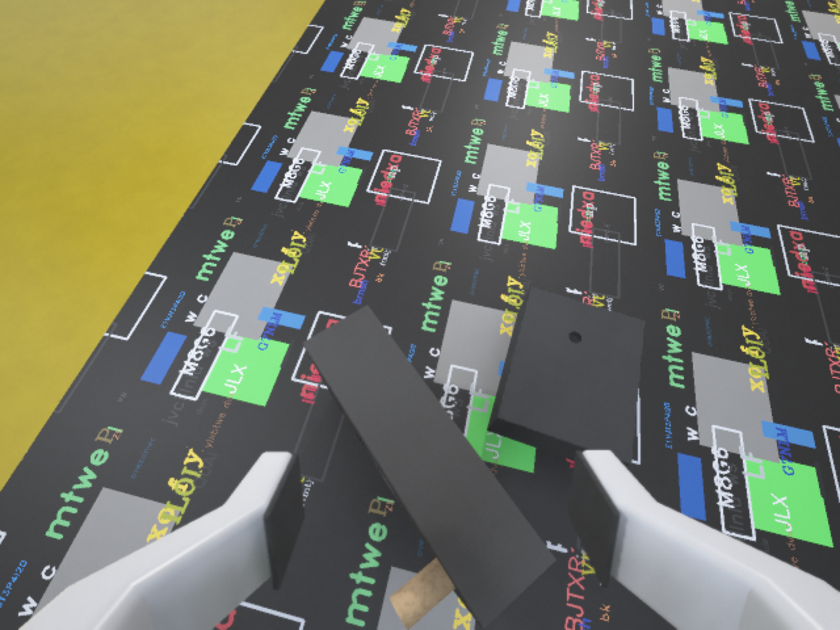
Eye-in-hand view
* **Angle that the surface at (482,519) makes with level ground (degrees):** 0 degrees
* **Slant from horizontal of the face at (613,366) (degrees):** 0 degrees
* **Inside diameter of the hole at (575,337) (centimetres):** 0.7 cm
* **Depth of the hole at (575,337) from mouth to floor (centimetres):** 0.4 cm
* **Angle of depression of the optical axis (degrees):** 62 degrees
